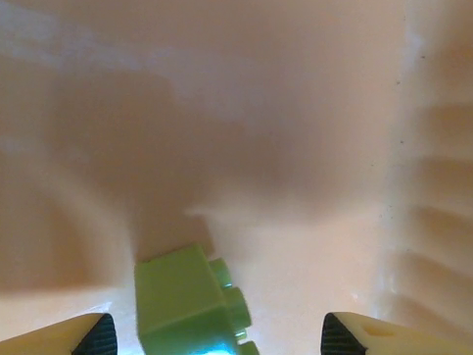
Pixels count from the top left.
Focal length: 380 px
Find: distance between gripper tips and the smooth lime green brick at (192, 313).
approx 0.018m

